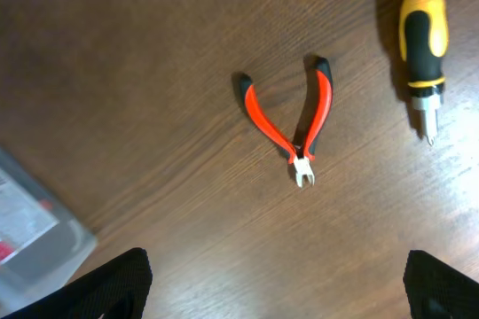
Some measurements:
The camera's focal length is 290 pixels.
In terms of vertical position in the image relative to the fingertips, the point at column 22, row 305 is further down.
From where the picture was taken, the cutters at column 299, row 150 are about 25 cm away.
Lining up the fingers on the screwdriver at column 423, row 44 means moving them 10 cm to the right and 6 cm up.
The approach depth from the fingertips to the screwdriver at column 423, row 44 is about 14 cm.
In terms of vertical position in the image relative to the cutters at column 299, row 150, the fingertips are further down.
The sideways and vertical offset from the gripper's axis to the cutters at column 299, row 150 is 2 cm to the right and 3 cm down.
